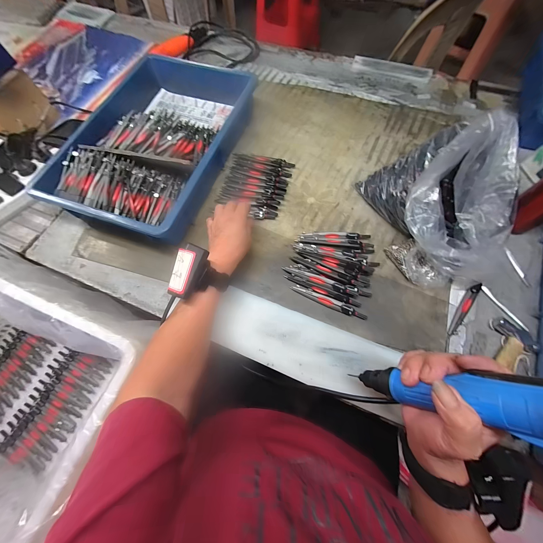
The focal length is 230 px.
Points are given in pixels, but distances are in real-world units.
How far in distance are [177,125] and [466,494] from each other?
0.68m

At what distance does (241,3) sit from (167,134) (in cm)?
206.2

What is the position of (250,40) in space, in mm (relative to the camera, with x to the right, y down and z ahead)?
(-63, -688, 682)

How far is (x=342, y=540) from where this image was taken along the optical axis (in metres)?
0.19

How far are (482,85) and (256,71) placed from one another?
581 millimetres

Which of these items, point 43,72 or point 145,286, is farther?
point 43,72

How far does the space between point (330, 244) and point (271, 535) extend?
360mm

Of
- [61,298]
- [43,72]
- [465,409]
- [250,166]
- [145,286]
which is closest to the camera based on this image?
[465,409]

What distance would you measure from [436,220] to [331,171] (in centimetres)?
23.8

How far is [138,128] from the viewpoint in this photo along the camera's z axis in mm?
474

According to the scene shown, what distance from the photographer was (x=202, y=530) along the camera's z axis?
0.16 m

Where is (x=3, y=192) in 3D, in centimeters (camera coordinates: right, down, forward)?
(-55.6, -16.3, 47.5)

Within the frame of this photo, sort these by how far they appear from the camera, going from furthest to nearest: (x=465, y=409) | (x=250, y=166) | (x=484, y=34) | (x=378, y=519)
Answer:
(x=484, y=34) > (x=250, y=166) > (x=378, y=519) > (x=465, y=409)

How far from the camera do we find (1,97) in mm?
491

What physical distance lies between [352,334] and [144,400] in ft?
0.95

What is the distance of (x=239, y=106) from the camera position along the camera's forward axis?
471 millimetres

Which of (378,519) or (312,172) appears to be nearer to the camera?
(378,519)

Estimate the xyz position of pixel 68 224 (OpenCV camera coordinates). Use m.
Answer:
(-0.413, -0.096, 0.465)

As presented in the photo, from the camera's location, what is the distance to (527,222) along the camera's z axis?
0.41 metres

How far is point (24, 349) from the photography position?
526 millimetres

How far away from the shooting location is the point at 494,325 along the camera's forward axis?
359 mm

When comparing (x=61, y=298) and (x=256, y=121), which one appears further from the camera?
(x=256, y=121)

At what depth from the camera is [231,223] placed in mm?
358
